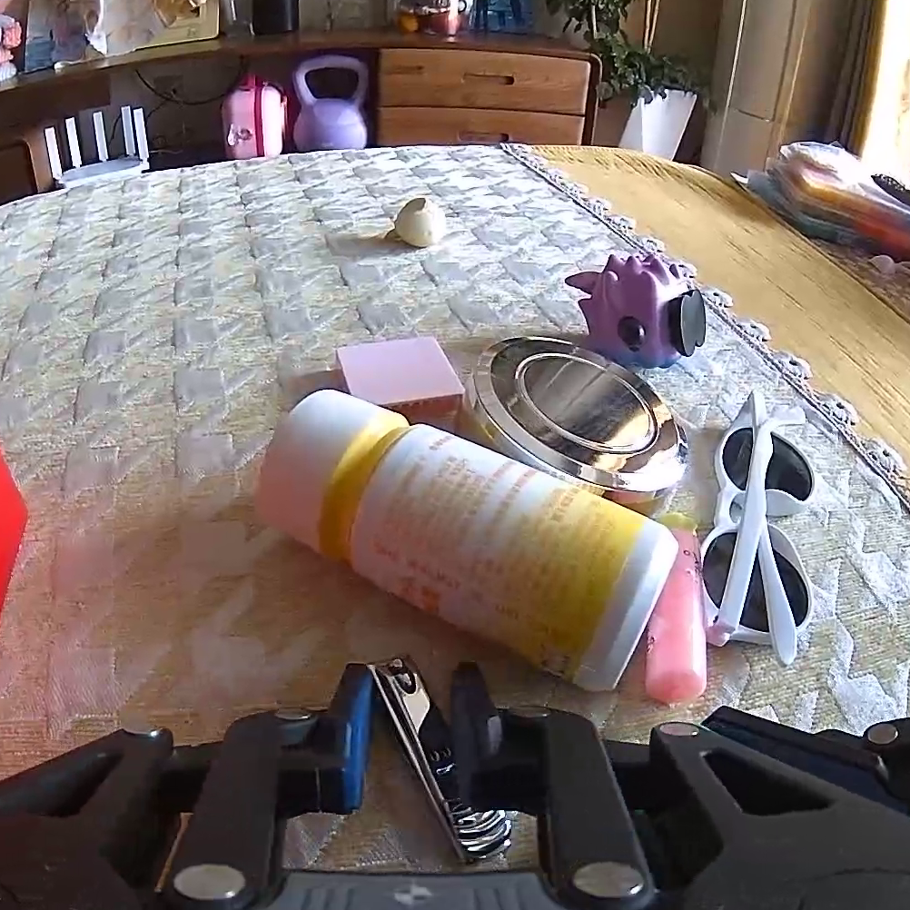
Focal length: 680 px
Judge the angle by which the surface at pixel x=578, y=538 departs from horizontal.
11°.

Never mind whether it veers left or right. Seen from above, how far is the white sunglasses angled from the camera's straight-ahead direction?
18°.

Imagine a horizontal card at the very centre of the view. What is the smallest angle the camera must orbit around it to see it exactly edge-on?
40°.

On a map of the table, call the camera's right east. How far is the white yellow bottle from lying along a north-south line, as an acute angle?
64°.

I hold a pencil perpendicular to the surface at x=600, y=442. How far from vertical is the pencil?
11°.

